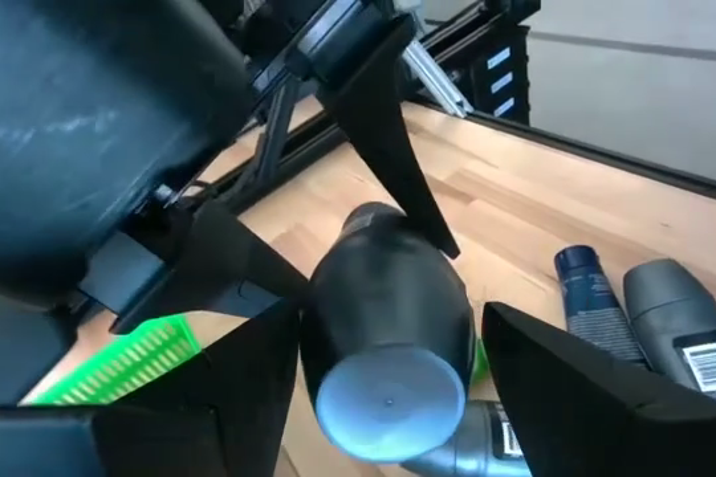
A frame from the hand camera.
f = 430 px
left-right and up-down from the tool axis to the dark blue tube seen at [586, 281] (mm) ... right 149 / down 69
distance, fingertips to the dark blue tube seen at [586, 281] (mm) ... 236
